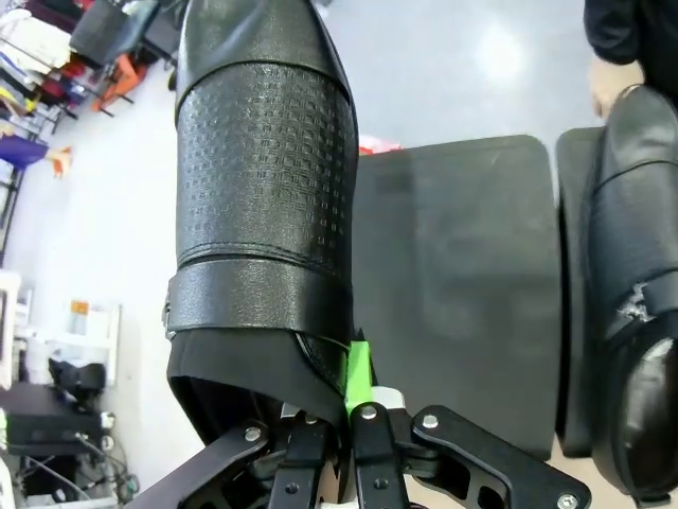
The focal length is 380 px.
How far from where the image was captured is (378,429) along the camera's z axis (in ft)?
0.316

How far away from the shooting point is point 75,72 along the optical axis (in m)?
2.643

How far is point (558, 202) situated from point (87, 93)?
4.279m

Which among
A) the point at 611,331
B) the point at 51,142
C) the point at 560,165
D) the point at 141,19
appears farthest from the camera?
the point at 51,142

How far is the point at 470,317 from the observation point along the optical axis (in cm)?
27.6

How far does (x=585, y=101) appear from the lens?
116.3 centimetres

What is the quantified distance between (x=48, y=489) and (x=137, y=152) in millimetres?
2479

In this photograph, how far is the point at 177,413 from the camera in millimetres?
1715

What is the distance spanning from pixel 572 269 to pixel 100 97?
378.4 centimetres

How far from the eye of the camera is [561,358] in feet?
0.818

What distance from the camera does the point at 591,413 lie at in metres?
0.231

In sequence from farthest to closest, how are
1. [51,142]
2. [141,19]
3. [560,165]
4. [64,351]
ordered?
[51,142]
[64,351]
[141,19]
[560,165]

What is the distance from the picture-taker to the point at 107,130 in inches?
108.68

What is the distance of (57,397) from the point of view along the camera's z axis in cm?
206.5

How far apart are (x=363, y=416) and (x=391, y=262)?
0.207 metres

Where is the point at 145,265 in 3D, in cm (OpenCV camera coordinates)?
(-114.1, 2.7, 204.6)

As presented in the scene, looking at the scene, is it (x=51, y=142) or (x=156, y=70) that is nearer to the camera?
(x=156, y=70)

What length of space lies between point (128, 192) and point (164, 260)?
74.8 cm

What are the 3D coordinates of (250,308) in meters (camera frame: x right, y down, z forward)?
(-0.025, 0.013, 0.102)

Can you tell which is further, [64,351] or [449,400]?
[64,351]

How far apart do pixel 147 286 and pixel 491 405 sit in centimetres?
211.0

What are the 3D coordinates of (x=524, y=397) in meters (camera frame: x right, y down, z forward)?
(0.139, 0.103, 0.258)

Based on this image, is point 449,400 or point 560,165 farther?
point 449,400
